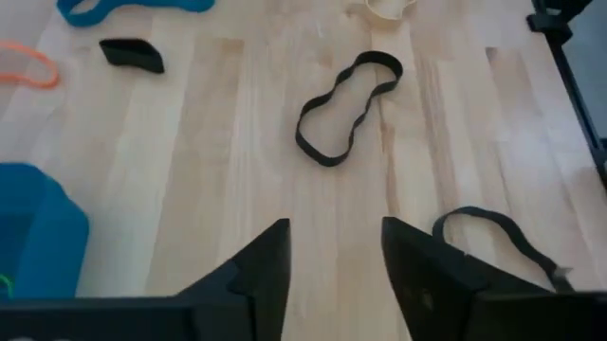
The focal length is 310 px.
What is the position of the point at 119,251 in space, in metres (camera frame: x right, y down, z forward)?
(-0.137, 0.057, 0.223)

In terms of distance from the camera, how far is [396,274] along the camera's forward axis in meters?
0.09

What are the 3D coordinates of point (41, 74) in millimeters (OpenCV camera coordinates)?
(-235, -88, 270)

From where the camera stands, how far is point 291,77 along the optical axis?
0.30 m

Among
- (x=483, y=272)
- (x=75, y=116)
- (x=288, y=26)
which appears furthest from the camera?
(x=288, y=26)

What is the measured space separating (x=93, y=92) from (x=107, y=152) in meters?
0.06

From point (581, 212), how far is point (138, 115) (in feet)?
1.37

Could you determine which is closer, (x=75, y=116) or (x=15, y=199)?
(x=15, y=199)

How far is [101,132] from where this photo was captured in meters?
0.26

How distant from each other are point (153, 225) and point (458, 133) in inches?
11.43

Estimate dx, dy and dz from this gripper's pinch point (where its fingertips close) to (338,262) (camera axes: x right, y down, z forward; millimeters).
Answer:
(15, 51, 132)

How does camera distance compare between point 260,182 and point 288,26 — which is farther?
point 288,26

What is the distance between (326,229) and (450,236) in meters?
0.11

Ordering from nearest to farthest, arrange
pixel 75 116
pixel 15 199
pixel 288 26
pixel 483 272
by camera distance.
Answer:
1. pixel 483 272
2. pixel 15 199
3. pixel 75 116
4. pixel 288 26

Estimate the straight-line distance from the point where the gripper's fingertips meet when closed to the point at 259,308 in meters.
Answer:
0.05

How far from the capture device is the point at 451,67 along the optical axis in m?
0.34

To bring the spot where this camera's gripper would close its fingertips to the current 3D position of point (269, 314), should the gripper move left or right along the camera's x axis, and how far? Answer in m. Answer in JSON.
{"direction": "left", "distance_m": 0.019}

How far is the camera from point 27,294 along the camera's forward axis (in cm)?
16.2

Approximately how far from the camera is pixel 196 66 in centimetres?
29.5

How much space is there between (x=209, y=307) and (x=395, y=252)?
6.7cm

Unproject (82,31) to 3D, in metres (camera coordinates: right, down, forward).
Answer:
(-0.216, -0.137, 0.293)

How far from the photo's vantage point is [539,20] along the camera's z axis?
1.253ft

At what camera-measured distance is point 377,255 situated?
0.25 m

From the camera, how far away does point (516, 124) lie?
320mm

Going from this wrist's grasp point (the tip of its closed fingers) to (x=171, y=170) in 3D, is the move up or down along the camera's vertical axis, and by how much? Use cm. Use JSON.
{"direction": "up", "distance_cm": 2.2}

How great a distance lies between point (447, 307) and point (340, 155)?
0.674 ft

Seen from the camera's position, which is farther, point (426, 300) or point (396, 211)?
point (396, 211)
